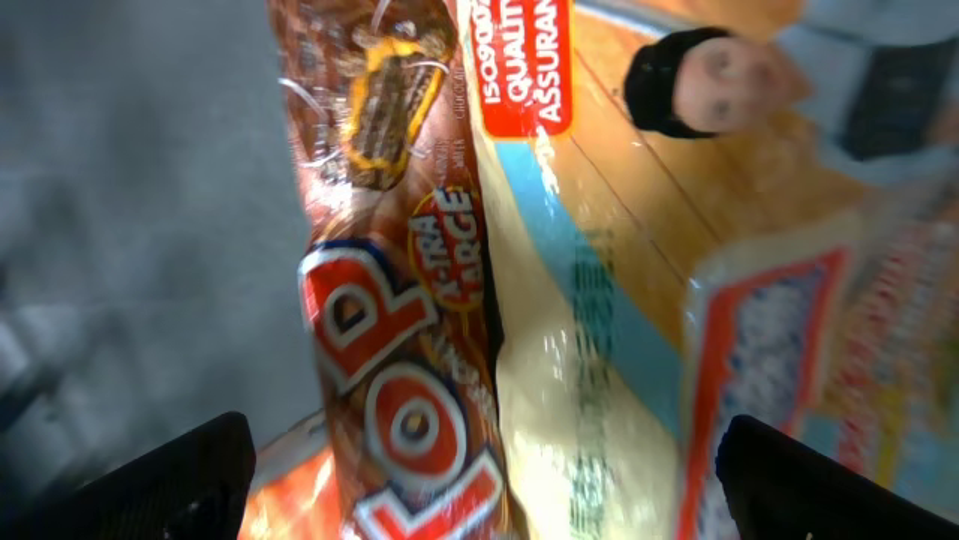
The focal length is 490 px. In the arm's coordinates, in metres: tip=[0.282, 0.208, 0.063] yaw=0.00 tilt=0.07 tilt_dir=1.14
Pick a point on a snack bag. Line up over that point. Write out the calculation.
Snack bag: at (375, 80)
Where the gripper would land: (476, 377)
Error right in the image ≈ -0.021 m
Error up in the image ≈ 0.066 m
Image right, in the arm's axes = (cos(yaw), sin(yaw)) = (cos(0.00), sin(0.00)) = (1.000, 0.000)
Image up, in the arm's axes = (-sin(yaw), cos(yaw)) = (0.000, 1.000)
Move = error right × image right + error up × image up = -0.021 × (1.000, 0.000) + 0.066 × (0.000, 1.000) = (-0.021, 0.066) m
Target = tip + move = (0.282, 0.208) + (-0.021, 0.066) = (0.261, 0.274) m
Length of the move = √((-0.021)² + 0.066²) = 0.069 m
Already lined up (within 0.02 m)? 0.069 ≥ 0.02, so no
